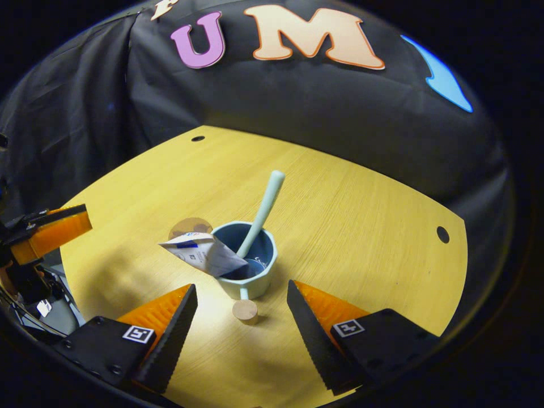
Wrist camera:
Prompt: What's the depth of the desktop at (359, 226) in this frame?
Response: Approximately 13.3 inches

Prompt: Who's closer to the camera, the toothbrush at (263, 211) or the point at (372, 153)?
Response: The toothbrush at (263, 211)

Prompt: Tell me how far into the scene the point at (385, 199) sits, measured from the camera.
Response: Approximately 15.8 inches

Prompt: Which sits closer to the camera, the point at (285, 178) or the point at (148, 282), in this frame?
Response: The point at (148, 282)

